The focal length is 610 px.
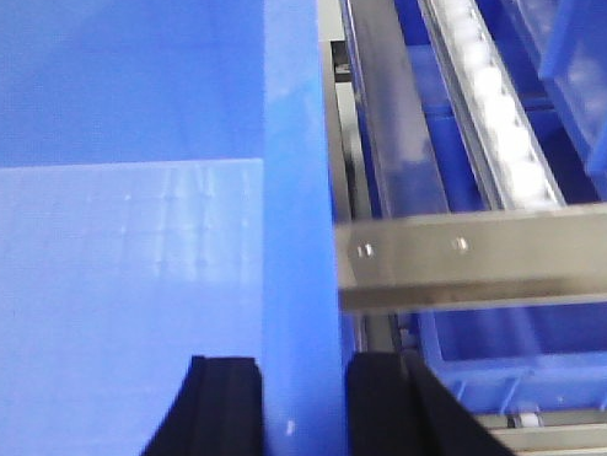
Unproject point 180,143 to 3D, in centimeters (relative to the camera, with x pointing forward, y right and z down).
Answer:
(31.8, -6.4, -4.4)

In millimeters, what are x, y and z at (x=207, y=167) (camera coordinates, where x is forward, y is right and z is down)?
(342, -54, -34)

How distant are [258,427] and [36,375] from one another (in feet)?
0.694

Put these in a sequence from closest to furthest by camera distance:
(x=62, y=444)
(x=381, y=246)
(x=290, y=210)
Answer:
1. (x=290, y=210)
2. (x=62, y=444)
3. (x=381, y=246)

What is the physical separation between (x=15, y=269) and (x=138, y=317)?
2.78 inches

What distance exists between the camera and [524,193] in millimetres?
418

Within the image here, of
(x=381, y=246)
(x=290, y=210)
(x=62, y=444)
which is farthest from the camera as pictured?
(x=381, y=246)

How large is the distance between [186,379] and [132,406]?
181mm

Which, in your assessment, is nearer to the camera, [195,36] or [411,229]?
[195,36]

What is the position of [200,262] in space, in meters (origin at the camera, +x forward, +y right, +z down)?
(0.308, -0.052, 0.018)

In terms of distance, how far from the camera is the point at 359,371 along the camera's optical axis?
10.2cm

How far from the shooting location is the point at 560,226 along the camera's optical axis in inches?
15.20

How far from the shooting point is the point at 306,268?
106 mm

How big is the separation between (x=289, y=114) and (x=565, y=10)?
1.351ft

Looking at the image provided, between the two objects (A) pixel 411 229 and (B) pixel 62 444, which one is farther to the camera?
(A) pixel 411 229

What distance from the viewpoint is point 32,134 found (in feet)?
1.013

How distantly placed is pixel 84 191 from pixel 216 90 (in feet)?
0.304

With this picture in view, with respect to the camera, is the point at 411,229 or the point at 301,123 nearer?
the point at 301,123

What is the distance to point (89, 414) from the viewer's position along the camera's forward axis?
260 mm

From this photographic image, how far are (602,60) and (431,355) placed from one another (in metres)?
0.411

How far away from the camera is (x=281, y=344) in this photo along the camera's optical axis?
0.314 ft

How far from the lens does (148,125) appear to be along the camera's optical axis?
30.0 cm

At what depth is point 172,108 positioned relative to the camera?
0.970ft
